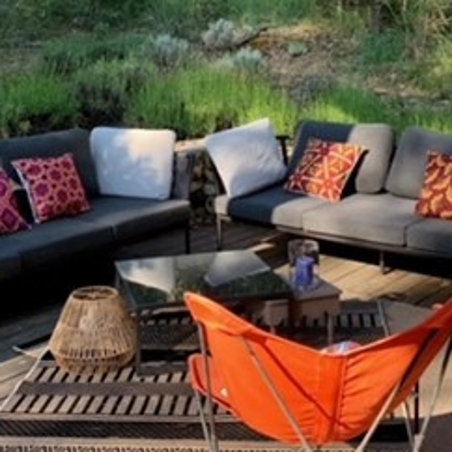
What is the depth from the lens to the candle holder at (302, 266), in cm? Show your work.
Edges: (303, 239), (304, 293)
Actual size parallel to the image plane ≈ 23.7 cm
Apparent size = sqrt((304 - 303)^2 + (293 - 239)^2) = 54 px
Focal length ≈ 870 px
Distance = focal length * actual size / apparent size = 870 * 23.7 / 54 = 381.8 cm
